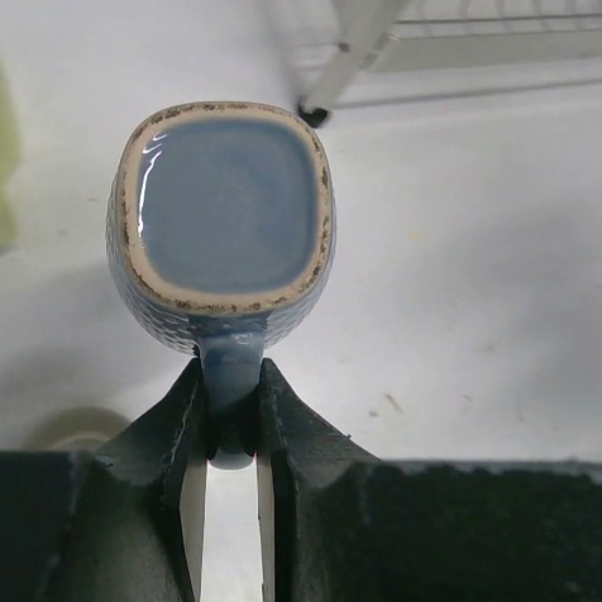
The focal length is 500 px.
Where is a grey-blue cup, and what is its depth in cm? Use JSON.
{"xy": [220, 211], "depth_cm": 9.8}
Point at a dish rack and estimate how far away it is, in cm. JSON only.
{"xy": [386, 34], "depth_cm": 27.8}
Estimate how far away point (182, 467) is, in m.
0.072
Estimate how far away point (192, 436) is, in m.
0.090
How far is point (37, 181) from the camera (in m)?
0.280
